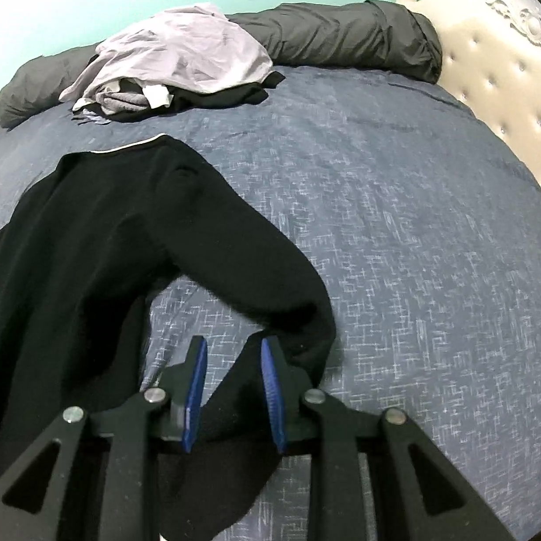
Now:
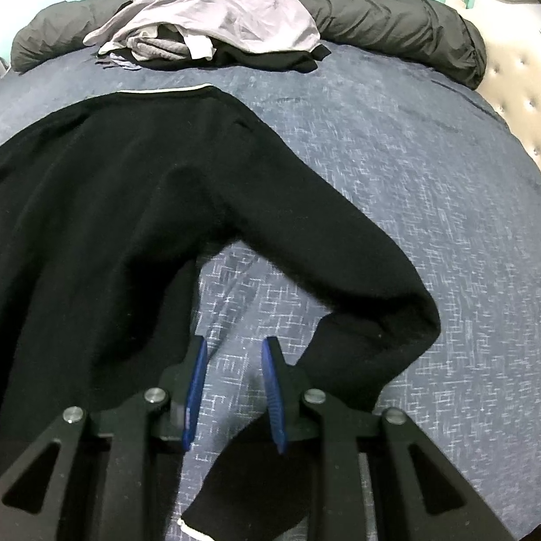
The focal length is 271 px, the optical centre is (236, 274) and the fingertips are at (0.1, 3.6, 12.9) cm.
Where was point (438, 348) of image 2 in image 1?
[381, 352]
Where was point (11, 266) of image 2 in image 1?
[5, 310]
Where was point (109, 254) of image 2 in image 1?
[78, 296]
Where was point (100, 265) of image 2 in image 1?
[70, 307]
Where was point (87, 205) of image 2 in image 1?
[62, 256]
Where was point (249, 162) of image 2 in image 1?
[187, 203]
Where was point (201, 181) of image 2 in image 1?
[144, 226]
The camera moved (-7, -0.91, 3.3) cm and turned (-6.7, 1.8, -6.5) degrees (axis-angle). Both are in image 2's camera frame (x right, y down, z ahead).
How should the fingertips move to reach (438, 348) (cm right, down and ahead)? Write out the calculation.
Same point in image 1: (381, 352)
Lens distortion: too large to triangulate
Depth by eye ≈ 19.4 cm
Right of the camera ≈ 19.0 cm
Down from the camera ≈ 6.9 cm
Offset = (right, down, depth) − fingertips = (19.0, 6.9, 19.4) − (0.1, 3.6, 12.9) = (18.9, 3.3, 6.5) cm
Between the fingers? no
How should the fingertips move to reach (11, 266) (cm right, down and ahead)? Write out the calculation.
Same point in image 1: (5, 310)
Lens distortion: too large to triangulate
Depth by eye ≈ 21.6 cm
Right of the camera ≈ -24.2 cm
Down from the camera ≈ -0.9 cm
Offset = (right, down, depth) − fingertips = (-24.2, -0.9, 21.6) − (0.1, 3.6, 12.9) = (-24.3, -4.5, 8.7) cm
Between the fingers? no
